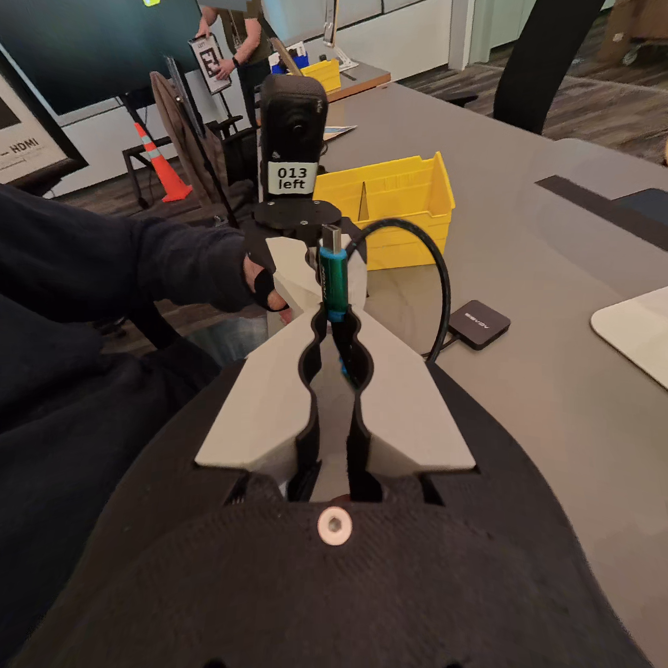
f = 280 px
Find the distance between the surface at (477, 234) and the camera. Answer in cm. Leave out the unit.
50.2
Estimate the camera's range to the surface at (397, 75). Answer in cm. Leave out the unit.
413.8
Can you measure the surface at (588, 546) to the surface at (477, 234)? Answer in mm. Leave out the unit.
449
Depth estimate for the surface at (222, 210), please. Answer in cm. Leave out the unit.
271.5
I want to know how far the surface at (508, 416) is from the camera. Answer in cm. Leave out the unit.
29.6
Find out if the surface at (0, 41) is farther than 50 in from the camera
Yes
